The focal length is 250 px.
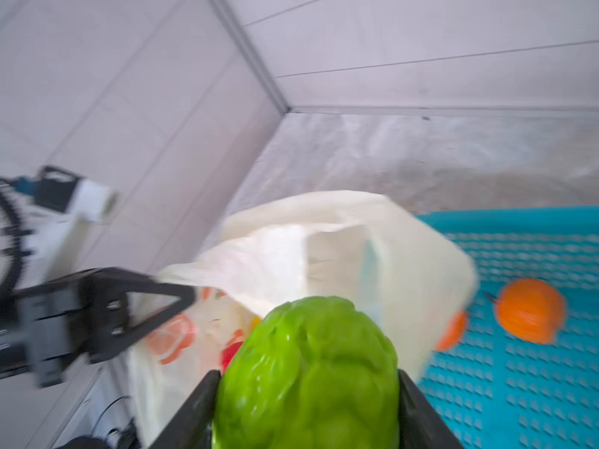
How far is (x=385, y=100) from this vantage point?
514 millimetres

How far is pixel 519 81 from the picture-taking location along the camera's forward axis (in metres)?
0.353

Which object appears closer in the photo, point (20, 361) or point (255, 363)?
point (255, 363)

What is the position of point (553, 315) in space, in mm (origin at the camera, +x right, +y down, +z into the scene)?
(240, 80, 221)

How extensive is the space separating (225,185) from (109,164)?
0.851 ft

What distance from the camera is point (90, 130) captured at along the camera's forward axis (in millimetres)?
523

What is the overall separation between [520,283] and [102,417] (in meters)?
0.792

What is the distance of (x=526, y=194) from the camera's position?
0.322m

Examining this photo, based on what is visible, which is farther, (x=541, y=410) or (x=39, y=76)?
(x=39, y=76)

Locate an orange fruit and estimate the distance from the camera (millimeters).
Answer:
(529, 309), 224 millimeters

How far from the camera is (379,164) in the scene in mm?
483

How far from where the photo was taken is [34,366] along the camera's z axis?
0.578ft

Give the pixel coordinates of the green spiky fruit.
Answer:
[310, 350]

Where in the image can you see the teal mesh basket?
(570,392)

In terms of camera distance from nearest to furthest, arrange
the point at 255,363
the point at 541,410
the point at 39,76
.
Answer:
the point at 255,363
the point at 541,410
the point at 39,76

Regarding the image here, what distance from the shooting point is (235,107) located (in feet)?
2.292

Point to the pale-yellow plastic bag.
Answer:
(313, 240)

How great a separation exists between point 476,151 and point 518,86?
0.092 meters

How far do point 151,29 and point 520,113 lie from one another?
0.692 m

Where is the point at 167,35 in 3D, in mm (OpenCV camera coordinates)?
(-276, -371, 564)

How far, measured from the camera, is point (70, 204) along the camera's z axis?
20.1 centimetres
